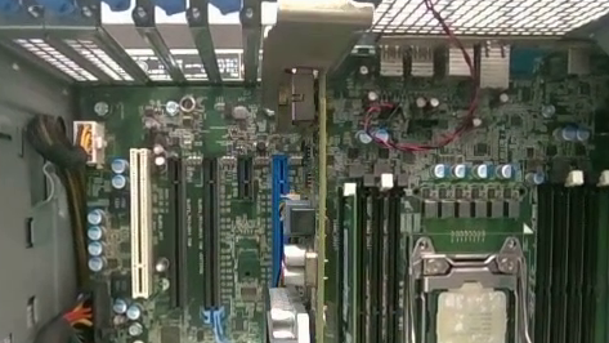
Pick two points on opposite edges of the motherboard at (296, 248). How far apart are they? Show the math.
Actual span ≈ 31.2 cm
Edge pixels: (89, 241), (601, 260)
Span in pixels = √((601 − 89)² + (260 − 241)²) = 512 px
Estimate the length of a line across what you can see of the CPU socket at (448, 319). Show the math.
Actual span ≈ 7.8 cm
Edge pixels: (404, 319), (529, 319)
Span in pixels = 529 − 404 = 125 px
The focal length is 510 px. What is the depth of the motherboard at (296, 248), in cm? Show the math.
Distance = focal length × actual span / span in pixels = 510 × 31.2 / 512 = 31.1 cm
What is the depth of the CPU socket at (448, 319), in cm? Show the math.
Distance = focal length × actual span / span in pixels = 510 × 7.8 / 125 = 31.8 cm
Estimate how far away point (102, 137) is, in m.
0.292
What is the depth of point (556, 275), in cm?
30.8
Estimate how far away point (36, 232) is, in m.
0.252
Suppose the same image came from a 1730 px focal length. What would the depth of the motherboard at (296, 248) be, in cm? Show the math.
Distance = focal length × actual span / span in pixels = 1730 × 31.2 / 512 = 105.4 cm
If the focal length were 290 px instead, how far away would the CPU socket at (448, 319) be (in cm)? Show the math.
Distance = focal length × actual span / span in pixels = 290 × 7.8 / 125 = 18.1 cm
